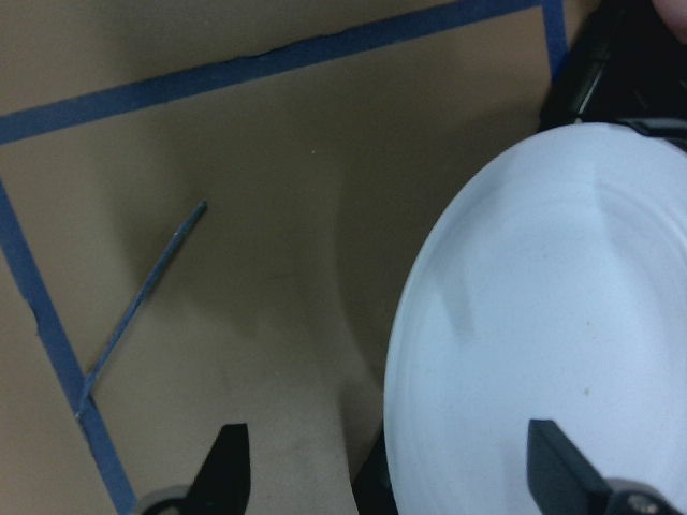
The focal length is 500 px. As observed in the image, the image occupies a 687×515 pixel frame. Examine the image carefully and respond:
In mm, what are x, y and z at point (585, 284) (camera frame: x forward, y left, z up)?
(211, -101, -11)

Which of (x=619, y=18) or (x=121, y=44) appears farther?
(x=619, y=18)

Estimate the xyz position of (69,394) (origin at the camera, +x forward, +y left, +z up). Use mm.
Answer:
(196, 109, -53)

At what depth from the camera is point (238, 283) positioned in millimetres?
203

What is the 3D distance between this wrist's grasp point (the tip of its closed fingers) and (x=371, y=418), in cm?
6.8

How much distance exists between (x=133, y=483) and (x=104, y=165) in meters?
0.131

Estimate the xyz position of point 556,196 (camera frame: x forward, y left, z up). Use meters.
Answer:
(0.197, -0.083, 0.025)

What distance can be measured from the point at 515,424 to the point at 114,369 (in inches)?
6.54

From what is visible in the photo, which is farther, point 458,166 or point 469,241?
point 458,166

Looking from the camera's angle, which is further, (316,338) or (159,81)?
(316,338)

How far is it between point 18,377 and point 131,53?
130 millimetres

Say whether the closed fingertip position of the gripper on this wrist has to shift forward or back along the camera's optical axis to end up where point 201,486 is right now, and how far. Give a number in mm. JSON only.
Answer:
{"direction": "back", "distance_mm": 46}

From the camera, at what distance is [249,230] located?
0.200 metres

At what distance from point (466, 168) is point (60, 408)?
193 mm

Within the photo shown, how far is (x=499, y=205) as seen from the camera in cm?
19.0

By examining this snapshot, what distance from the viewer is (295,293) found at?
0.684 feet

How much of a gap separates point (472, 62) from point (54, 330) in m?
0.199

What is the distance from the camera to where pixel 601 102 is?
213 mm

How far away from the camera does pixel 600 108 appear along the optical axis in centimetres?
21.3

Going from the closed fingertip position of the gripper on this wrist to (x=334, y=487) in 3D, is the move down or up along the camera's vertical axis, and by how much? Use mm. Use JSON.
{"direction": "down", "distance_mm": 47}

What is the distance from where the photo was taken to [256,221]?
0.200 metres

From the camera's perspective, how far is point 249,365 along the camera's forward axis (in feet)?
0.688

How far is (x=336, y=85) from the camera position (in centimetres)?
19.8

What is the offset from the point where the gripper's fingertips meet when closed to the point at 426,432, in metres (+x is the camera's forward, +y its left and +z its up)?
(0.030, -0.018, -0.009)
